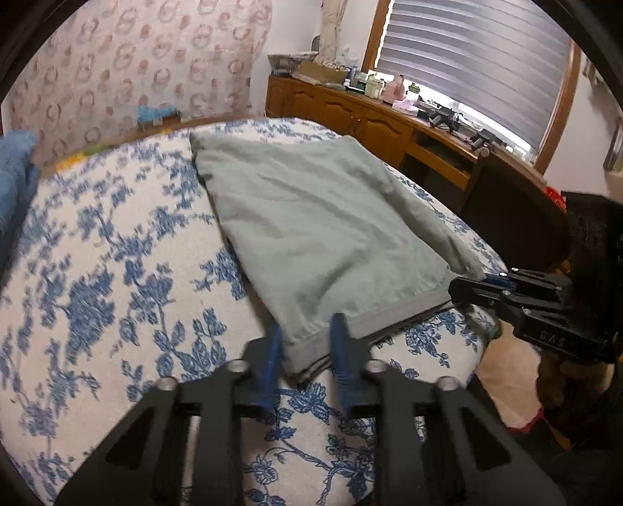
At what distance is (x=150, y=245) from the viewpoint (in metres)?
0.15

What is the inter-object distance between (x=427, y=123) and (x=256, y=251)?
4.579 ft

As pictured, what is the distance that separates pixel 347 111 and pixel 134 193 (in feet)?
4.83

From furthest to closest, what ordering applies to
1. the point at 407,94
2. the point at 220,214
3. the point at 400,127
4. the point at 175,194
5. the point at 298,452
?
the point at 407,94 → the point at 400,127 → the point at 175,194 → the point at 220,214 → the point at 298,452

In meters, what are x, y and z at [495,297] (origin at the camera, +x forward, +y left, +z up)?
(0.135, -0.137, -0.029)

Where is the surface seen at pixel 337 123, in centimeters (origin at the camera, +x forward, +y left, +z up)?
(141.0, -18.5, 89.9)

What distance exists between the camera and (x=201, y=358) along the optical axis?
4.38 inches

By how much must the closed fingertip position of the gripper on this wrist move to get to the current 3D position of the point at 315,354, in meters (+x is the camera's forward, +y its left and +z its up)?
(-0.015, -0.003, -0.015)

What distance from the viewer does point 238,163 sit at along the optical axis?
23.1 cm

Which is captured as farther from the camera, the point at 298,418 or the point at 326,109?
the point at 326,109

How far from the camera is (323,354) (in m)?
0.12

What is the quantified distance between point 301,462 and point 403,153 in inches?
53.15

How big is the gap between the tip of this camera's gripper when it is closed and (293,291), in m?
0.02

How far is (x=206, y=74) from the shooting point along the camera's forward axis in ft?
4.52

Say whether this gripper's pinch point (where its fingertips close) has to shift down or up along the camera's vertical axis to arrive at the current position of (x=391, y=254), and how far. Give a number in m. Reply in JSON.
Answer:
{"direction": "up", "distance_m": 0.038}

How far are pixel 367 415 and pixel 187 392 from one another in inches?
2.32

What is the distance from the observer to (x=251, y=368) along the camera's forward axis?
0.08m

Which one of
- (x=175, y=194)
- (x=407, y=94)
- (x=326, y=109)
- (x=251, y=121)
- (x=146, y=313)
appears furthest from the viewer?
(x=326, y=109)

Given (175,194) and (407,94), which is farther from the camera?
(407,94)

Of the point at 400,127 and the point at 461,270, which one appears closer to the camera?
the point at 461,270

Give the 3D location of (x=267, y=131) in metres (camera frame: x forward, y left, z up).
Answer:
(0.356, 0.071, 0.212)

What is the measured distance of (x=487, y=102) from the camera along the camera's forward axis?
93.3 centimetres

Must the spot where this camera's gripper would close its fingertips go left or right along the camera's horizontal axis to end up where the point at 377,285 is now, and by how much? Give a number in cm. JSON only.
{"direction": "right", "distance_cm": 4.7}

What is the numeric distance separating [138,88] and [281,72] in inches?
48.31

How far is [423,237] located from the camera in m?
0.21

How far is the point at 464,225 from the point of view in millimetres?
267
